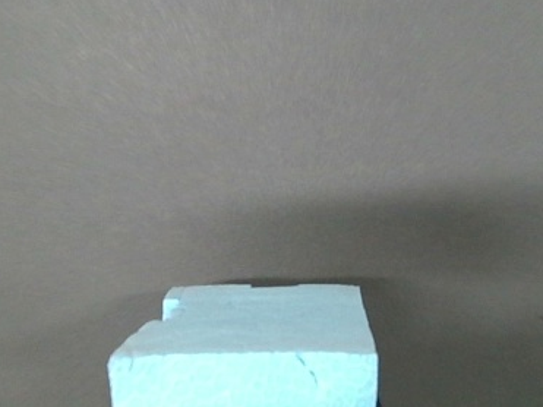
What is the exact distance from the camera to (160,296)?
205 millimetres

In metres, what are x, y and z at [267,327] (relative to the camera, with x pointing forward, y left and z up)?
(0.138, 0.001, -0.030)

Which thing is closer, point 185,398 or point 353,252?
point 185,398

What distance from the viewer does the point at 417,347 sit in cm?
20.2

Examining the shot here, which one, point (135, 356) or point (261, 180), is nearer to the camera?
point (135, 356)

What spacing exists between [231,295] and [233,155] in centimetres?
5.1

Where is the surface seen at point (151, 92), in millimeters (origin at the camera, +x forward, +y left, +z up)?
(198, 41, 38)

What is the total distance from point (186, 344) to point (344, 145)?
99mm

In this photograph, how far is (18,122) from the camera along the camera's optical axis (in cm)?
20.1

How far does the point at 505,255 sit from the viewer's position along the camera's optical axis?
0.20m

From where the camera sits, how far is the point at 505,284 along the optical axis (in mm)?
198

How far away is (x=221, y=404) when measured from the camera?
0.12 metres

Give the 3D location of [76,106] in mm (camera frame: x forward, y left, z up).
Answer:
(200, 67, 33)

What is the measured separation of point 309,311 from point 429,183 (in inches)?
2.79

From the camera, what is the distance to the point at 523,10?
0.19 m

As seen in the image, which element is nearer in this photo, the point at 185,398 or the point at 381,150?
the point at 185,398

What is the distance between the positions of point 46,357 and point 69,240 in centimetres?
4.5

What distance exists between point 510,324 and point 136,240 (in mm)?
137

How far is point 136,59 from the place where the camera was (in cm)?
19.7

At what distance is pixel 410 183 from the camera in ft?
0.64
